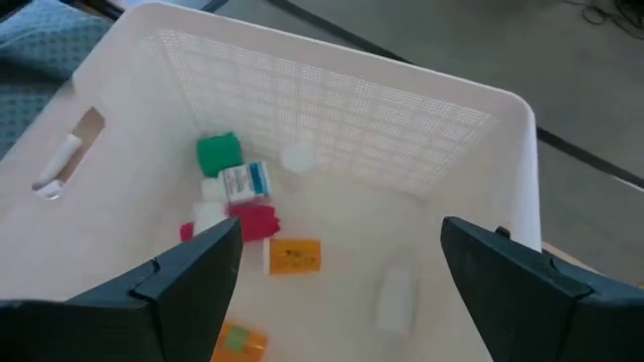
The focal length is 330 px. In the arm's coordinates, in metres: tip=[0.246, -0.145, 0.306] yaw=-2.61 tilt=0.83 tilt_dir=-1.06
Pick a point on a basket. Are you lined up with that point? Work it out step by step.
Basket: pixel (421, 139)
Going straight down, the gripper lands at: (321, 314)
Offset right in the image ≈ 0.103 m
Offset up in the image ≈ 0.169 m
Image right, in the arm's axes = (cos(yaw), sin(yaw)) = (cos(-2.61), sin(-2.61)) = (-0.862, -0.507)
Image up, in the arm's axes = (-sin(yaw), cos(yaw)) = (0.507, -0.862)
Move = offset right · image right + offset up · image up = 0.103 · (-0.862, -0.507) + 0.169 · (0.507, -0.862) = (-0.003, -0.198) m
New position = tip + move = (0.246, -0.145) + (-0.003, -0.198) = (0.243, -0.343) m
Distance to move = √((-0.003)² + (-0.198)²) = 0.198 m
Lined up (within 0.02 m)? 0.198 ≥ 0.02, so no
